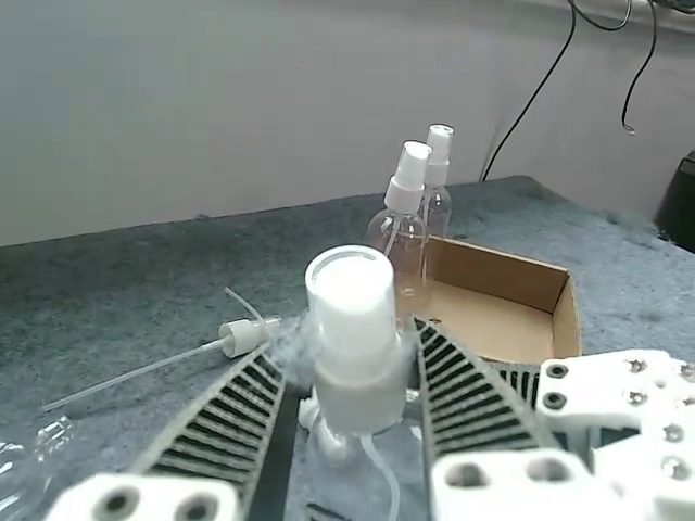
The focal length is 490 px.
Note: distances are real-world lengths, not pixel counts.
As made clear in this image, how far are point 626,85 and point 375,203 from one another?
53.5 cm

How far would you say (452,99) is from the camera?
2.404 ft

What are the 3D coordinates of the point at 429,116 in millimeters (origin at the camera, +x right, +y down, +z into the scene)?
(120, -217, 729)

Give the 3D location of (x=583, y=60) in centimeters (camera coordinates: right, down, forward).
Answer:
(38.2, -33.0, 79.9)

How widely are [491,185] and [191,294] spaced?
548 millimetres

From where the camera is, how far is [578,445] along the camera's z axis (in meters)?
0.12

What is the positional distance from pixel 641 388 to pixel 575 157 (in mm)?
902

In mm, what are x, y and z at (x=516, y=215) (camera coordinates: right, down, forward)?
(250, -71, 732)

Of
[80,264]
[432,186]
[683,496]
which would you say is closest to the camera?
[683,496]

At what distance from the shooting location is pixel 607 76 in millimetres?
845

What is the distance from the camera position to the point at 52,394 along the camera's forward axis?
362mm

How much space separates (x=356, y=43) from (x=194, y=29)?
199mm

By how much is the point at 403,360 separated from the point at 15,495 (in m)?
0.30

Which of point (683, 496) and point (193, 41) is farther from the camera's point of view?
point (193, 41)

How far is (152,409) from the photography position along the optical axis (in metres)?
0.36

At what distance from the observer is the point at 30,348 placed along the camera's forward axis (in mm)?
400

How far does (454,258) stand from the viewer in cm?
51.7

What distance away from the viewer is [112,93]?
0.52 m

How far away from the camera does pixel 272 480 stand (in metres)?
0.09

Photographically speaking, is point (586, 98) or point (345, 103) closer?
point (345, 103)

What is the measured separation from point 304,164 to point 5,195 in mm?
345

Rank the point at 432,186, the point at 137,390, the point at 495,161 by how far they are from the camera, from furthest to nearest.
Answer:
the point at 495,161
the point at 432,186
the point at 137,390
